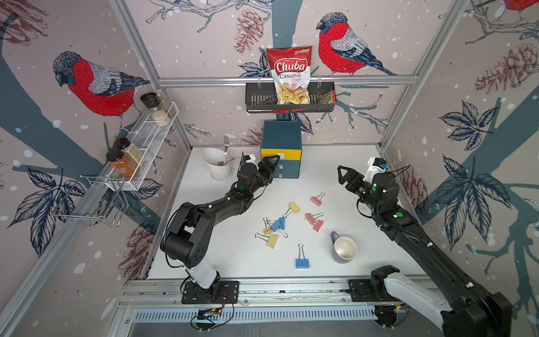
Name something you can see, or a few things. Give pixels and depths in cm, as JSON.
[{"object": "blue binder clip", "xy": [277, 223], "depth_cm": 90.5}, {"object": "white spice jar black lid", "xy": [151, 100], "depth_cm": 78.6}, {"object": "white wire spice rack", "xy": [149, 135], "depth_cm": 83.9}, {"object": "orange spice jar", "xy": [125, 166], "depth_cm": 65.4}, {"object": "yellow binder clip", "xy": [272, 240], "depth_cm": 85.9}, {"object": "brown spice jar", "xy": [165, 102], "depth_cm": 86.1}]
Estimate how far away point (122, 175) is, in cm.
67.4
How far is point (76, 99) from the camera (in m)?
0.601
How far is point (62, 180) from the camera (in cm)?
55.7
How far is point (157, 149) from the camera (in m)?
0.784
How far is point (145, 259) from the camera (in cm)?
87.4
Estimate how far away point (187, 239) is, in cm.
48.0
